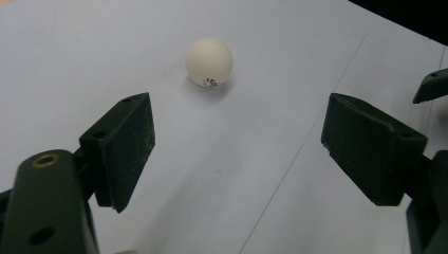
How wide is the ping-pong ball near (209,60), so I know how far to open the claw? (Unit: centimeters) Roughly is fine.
4 cm

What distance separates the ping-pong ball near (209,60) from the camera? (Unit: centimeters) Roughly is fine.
17 cm

